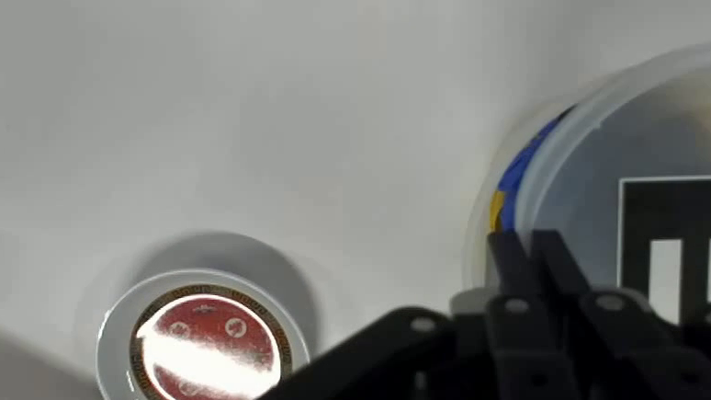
Between pixel (544, 180) and pixel (358, 72), the one lying at greater depth is pixel (358, 72).
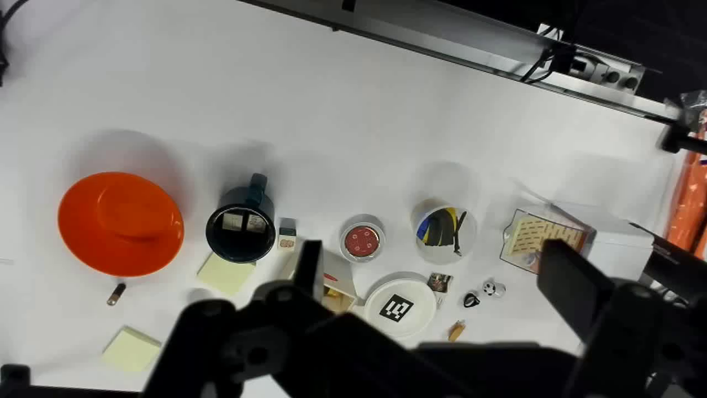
Between pixel (596, 38) and pixel (62, 370), the one lying at greater depth is pixel (596, 38).
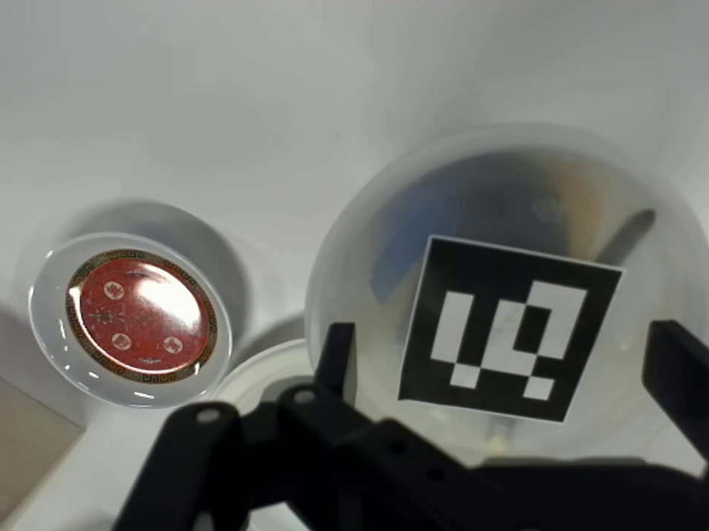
Between pixel (484, 510) and pixel (138, 453), the one lying at greater depth is pixel (138, 453).
